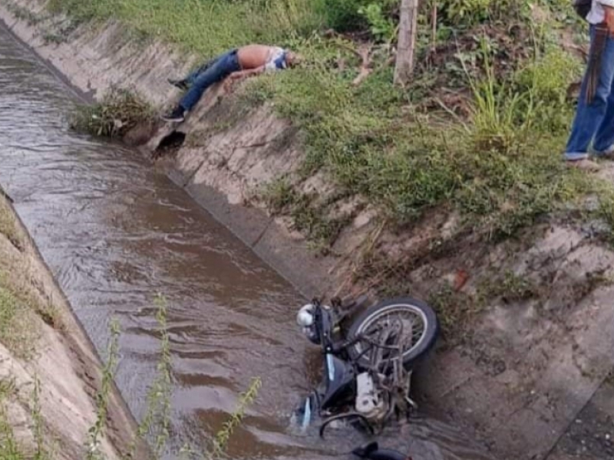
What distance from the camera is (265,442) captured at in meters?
5.73

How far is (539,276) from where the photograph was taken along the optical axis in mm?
6127

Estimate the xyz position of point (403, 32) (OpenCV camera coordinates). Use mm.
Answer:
(991, -2035, 9308)

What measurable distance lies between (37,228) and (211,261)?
186 cm

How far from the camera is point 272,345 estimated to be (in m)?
6.98

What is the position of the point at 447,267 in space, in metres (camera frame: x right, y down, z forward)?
(1.05, 0.28, 6.75)

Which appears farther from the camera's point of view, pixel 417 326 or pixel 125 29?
pixel 125 29

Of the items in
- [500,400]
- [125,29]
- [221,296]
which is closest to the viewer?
[500,400]

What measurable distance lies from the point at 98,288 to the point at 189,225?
177cm

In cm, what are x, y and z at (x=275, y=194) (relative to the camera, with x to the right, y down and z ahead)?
(-30, -35, 873)

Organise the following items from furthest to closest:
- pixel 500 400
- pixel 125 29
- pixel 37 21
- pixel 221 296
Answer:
pixel 37 21, pixel 125 29, pixel 221 296, pixel 500 400

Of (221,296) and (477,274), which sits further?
(221,296)

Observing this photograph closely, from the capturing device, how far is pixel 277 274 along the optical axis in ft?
26.9

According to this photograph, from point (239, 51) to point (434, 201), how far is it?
15.3ft

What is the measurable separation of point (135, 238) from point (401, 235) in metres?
2.92

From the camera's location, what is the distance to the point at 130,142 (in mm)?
11789

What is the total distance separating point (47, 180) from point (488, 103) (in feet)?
17.1

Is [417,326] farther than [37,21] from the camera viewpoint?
No

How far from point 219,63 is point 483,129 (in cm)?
479

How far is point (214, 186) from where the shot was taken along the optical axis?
9.87 metres

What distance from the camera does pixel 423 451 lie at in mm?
5709

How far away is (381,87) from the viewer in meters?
9.37

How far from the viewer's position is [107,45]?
49.7ft
